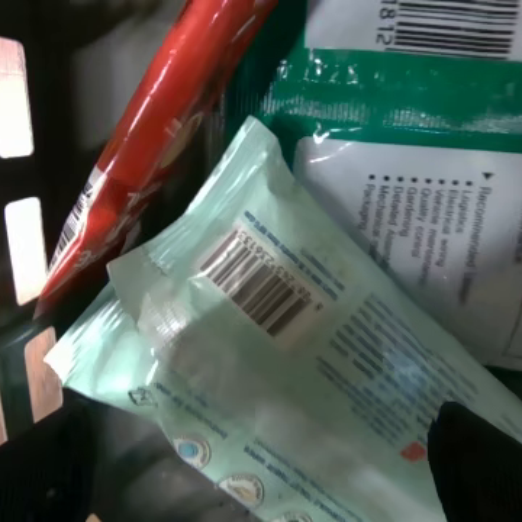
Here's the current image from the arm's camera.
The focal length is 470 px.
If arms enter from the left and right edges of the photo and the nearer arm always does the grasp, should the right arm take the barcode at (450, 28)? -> yes
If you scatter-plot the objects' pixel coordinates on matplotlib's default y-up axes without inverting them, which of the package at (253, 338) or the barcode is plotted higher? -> the package
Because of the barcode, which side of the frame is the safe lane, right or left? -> left
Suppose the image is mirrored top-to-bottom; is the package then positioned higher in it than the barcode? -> yes
